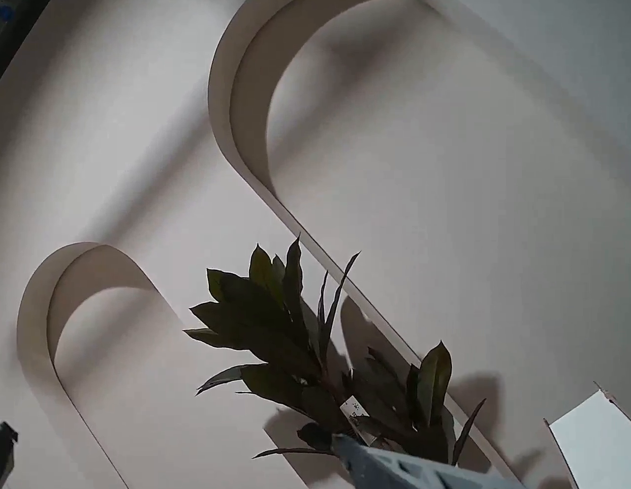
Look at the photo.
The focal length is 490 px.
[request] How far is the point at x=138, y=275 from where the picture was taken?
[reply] It's roughly 1.878 m from the lens.
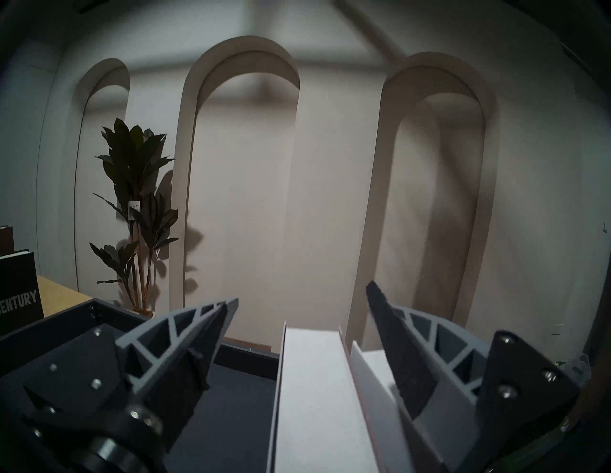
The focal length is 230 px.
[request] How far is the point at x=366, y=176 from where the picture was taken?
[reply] It's roughly 1.361 m from the lens.
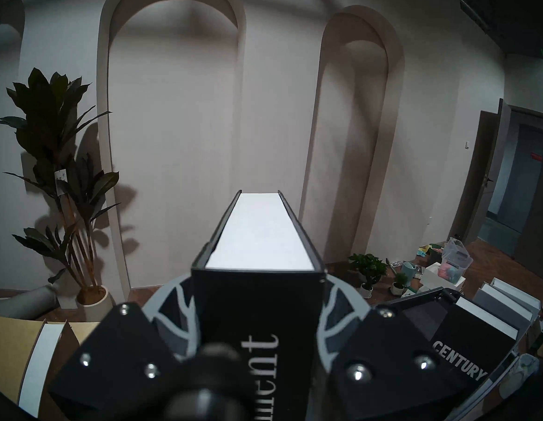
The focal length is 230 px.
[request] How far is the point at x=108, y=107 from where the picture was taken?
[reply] It's roughly 1.190 m from the lens.
